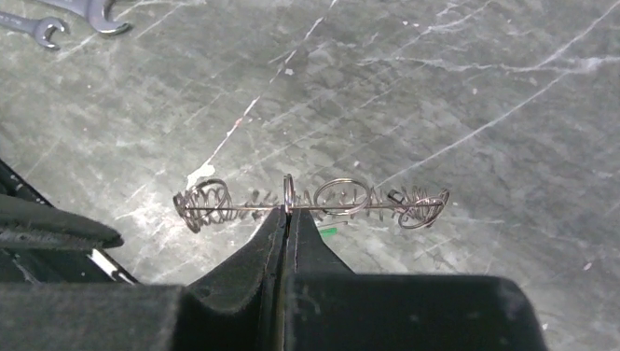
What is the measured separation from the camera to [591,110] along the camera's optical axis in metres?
0.372

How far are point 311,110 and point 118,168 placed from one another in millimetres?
204

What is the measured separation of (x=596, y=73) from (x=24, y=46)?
1.886 feet

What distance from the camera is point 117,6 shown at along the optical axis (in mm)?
414

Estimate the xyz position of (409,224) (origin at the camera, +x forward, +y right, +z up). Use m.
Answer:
(0.381, 0.093, -0.046)

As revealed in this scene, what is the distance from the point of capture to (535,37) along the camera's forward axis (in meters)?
0.379

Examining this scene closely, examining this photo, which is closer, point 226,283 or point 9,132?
point 226,283

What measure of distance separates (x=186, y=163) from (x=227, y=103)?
0.073 m

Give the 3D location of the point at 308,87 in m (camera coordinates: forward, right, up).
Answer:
(0.394, -0.002, 0.086)

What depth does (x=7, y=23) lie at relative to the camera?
0.419 meters

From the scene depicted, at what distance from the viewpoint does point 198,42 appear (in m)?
0.406

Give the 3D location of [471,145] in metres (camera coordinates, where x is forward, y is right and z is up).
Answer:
(0.379, 0.152, 0.029)

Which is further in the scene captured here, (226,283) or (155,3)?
(155,3)

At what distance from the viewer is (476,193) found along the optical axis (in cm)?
37.7

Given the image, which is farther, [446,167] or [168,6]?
[168,6]

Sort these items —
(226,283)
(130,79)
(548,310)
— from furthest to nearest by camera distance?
(130,79) > (548,310) > (226,283)

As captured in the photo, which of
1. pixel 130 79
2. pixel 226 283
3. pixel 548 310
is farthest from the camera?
pixel 130 79

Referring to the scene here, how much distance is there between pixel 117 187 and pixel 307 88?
0.707 feet

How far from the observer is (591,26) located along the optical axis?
0.375 m

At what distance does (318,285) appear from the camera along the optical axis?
1.33 inches

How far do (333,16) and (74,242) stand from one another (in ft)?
1.121

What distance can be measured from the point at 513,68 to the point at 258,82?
24.4cm

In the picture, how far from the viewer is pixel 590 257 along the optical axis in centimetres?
36.7
